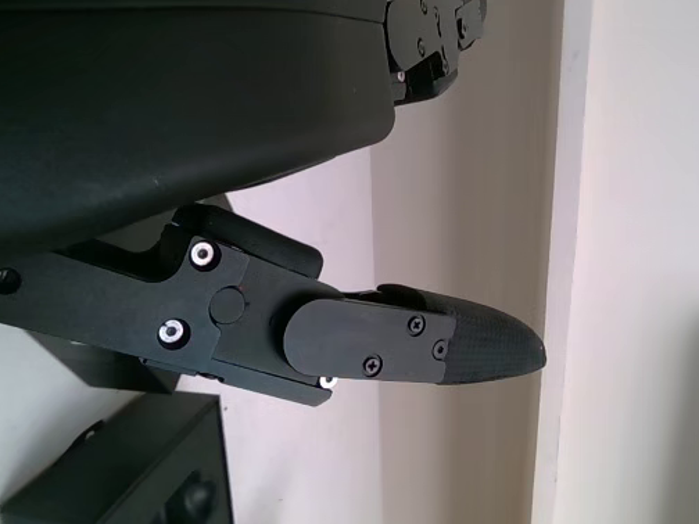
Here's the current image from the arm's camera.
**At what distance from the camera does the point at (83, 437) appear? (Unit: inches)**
Estimated at 6.0 inches.

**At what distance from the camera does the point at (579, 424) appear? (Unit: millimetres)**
The depth is 462 millimetres.

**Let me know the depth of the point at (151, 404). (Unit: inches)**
It's roughly 6.5 inches from the lens.

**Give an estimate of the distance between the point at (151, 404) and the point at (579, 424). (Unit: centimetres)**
Roughly 40.3 centimetres in a straight line.

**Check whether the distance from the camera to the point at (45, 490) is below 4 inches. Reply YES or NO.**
NO

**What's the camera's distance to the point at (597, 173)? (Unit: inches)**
Estimated at 16.1 inches.

